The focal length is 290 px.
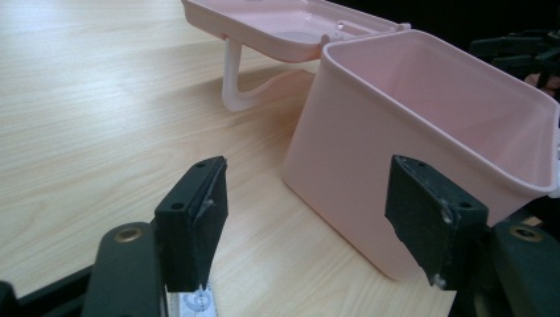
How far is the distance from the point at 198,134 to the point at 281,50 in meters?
0.12

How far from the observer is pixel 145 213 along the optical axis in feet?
0.69

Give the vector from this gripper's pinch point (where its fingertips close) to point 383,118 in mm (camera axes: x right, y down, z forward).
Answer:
(54, -31, 62)

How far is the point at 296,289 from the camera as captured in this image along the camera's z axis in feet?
0.66

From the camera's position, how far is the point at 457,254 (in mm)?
68

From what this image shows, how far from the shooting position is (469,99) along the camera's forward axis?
0.32m

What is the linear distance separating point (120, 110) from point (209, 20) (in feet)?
0.40

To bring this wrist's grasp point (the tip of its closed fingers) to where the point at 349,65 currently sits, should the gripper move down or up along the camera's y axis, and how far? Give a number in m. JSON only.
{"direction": "up", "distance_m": 0.090}

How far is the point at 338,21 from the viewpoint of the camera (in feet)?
1.24

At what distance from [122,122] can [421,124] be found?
0.25m

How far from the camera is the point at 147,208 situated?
0.21 metres

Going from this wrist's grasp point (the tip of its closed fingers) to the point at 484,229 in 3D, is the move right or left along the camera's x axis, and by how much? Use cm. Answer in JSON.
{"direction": "right", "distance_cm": 3.7}

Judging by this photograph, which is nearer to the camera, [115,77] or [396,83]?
[115,77]

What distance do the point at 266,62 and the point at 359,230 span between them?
29.7cm

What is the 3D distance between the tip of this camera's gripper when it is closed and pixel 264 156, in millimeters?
179

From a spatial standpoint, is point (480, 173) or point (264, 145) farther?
point (264, 145)

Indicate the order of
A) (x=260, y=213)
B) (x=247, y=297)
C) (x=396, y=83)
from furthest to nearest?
(x=396, y=83) > (x=260, y=213) > (x=247, y=297)

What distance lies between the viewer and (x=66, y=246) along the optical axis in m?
0.18

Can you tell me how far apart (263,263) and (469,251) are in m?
0.16

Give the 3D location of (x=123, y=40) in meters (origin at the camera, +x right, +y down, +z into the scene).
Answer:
(-0.198, -0.151, 0.363)

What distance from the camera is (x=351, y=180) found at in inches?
8.39

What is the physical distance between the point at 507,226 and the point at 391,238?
0.15 metres

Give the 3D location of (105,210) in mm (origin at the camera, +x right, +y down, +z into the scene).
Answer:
(-124, 38, 203)

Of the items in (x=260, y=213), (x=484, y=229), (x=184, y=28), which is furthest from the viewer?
(x=184, y=28)

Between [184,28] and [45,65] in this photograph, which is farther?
[184,28]

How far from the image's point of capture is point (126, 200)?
0.698 feet

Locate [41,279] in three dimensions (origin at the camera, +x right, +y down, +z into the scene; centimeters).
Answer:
(-13.7, 7.0, 16.3)
